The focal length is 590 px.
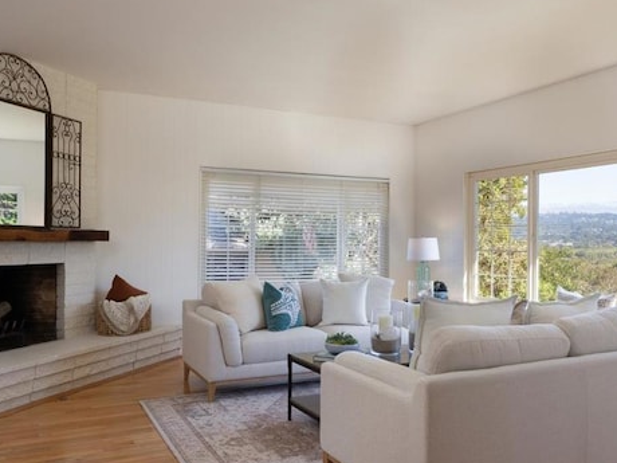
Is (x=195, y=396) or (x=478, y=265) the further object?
(x=478, y=265)

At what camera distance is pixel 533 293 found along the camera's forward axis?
567 centimetres

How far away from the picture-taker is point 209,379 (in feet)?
14.1

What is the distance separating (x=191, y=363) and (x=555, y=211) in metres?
3.59

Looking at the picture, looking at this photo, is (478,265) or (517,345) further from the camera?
(478,265)

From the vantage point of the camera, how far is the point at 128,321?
5.31 meters

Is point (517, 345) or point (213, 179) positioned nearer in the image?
point (517, 345)

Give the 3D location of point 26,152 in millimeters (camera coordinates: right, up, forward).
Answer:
(-2282, 641, 4858)

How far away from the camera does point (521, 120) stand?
18.7 feet

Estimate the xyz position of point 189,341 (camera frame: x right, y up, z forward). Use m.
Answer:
(-0.94, -0.88, 4.73)

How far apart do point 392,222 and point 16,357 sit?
171 inches

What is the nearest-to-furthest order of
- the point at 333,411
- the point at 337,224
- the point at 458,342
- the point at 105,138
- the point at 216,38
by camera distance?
the point at 458,342
the point at 333,411
the point at 216,38
the point at 105,138
the point at 337,224

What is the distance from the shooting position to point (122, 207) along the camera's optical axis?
583cm

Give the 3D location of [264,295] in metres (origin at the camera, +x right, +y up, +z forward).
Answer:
(-0.36, -0.53, 4.85)

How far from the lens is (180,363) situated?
5.68 metres

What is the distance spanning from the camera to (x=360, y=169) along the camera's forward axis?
6.99 meters

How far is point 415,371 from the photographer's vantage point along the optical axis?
7.93ft

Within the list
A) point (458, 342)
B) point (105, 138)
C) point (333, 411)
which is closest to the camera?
point (458, 342)

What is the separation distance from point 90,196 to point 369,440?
405 centimetres

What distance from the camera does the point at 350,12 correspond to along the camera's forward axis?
3.75m

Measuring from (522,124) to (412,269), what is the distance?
2299 millimetres

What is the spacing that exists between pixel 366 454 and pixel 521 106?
169 inches

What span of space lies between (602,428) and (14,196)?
4369 millimetres
